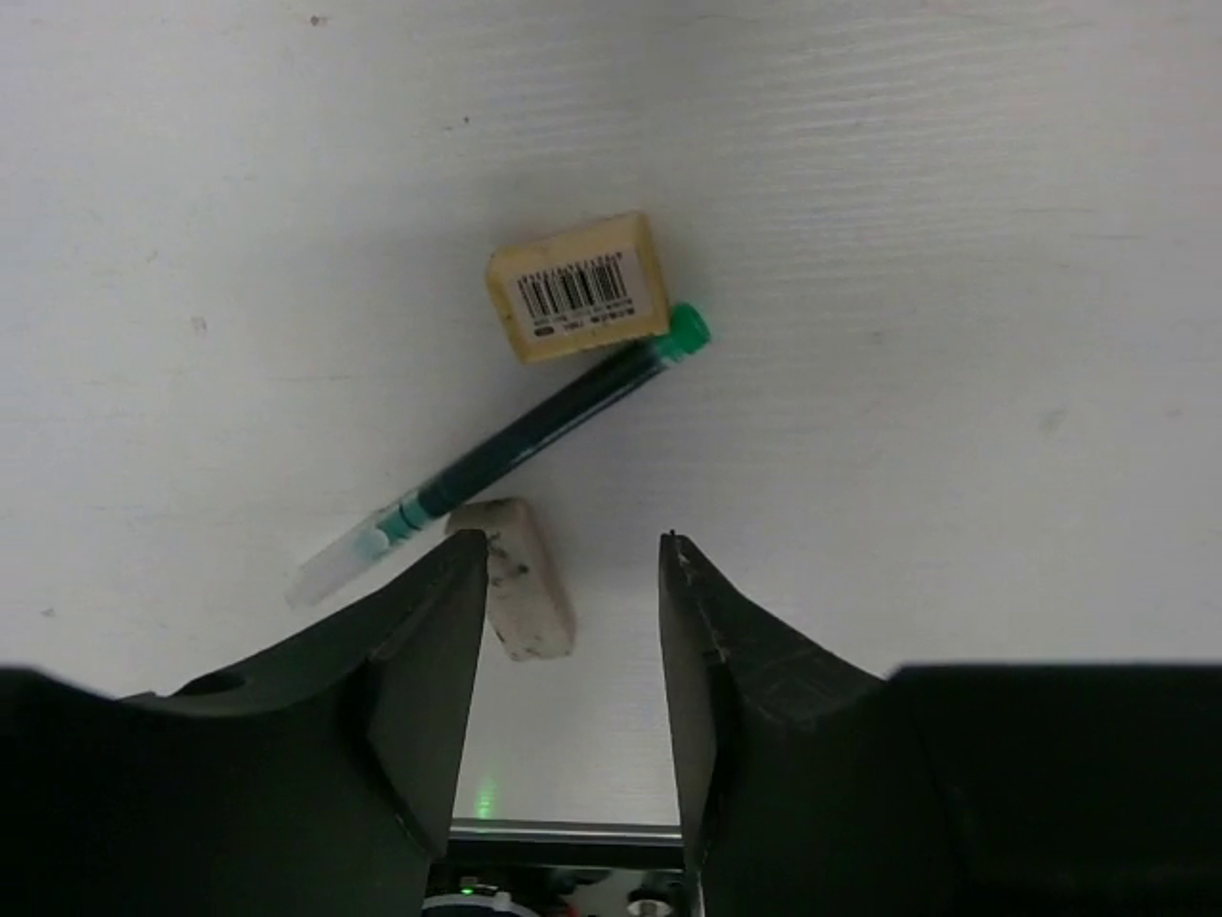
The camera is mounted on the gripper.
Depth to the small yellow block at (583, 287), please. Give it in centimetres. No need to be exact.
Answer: 14
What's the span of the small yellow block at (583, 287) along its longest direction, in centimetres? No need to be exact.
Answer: 3
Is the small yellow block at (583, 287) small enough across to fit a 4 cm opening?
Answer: yes
